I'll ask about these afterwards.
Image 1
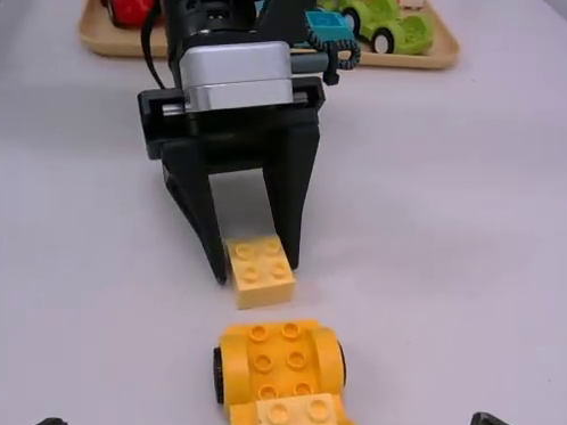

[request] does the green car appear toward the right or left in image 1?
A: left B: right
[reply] B
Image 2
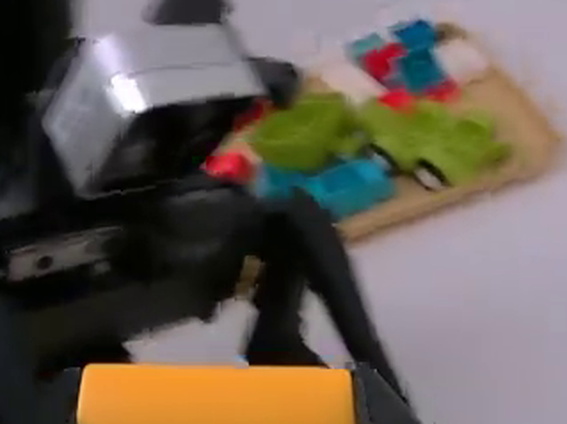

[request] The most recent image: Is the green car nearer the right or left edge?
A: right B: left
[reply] A
